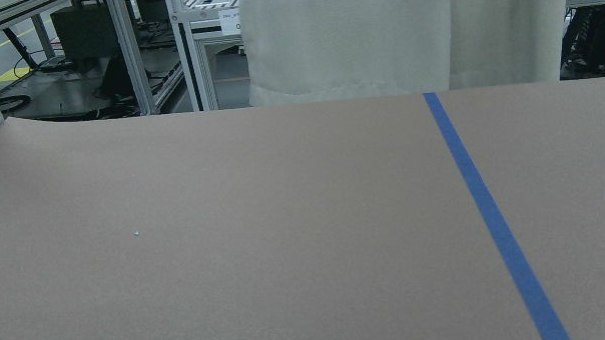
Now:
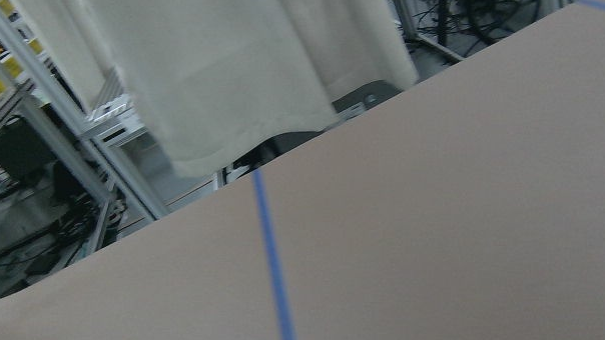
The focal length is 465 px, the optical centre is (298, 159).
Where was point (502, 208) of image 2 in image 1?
out of view
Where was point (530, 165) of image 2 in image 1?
out of view
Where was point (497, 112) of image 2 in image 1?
out of view
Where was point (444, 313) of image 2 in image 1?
out of view
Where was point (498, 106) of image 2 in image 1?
out of view
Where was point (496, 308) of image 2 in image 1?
out of view
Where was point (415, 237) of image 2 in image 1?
out of view
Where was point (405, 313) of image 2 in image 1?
out of view
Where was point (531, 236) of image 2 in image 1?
out of view
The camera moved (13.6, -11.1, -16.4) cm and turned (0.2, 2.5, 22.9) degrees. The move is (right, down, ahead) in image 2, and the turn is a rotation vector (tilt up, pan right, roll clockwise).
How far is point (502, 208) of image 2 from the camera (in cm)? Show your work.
Same point in image 1: out of view, so can't triangulate
Depth ≈ 35.4 cm
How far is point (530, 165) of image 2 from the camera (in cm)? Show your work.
Same point in image 1: out of view, so can't triangulate
Depth ≈ 37.5 cm
